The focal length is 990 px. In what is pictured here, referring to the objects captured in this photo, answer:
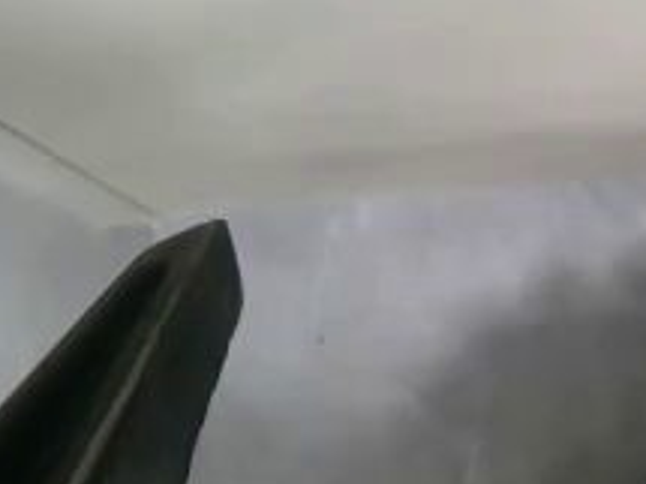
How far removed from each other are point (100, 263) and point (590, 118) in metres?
0.345

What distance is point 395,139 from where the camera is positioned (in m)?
0.447

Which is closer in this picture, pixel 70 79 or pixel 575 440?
pixel 70 79

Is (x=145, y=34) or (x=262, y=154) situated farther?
(x=262, y=154)

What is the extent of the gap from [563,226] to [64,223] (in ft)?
1.193

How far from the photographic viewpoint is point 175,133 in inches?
16.39

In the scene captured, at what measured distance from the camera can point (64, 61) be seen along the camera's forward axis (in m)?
0.328

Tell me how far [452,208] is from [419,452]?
0.188 metres

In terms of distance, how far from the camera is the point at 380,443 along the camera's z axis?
29.38 inches

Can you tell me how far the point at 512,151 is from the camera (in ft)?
1.594

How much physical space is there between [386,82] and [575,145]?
0.515 ft

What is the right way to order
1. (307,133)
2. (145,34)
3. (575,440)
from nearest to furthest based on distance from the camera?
(145,34) < (307,133) < (575,440)

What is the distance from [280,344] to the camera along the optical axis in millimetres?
763

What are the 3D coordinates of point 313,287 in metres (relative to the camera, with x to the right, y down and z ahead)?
(-0.003, 0.035, 0.764)

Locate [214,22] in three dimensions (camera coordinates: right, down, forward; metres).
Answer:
(-0.029, -0.063, 0.302)

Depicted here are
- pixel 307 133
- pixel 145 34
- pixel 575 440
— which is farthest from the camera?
pixel 575 440

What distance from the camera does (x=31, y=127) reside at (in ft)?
1.299

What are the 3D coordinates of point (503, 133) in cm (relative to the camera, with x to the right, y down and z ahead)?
(8.3, -5.0, 44.9)

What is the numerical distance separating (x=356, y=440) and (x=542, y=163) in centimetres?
30.8

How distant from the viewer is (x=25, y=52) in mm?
318

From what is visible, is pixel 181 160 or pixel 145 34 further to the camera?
pixel 181 160

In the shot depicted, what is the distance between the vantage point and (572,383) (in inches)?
28.90

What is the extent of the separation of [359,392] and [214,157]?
13.22 inches
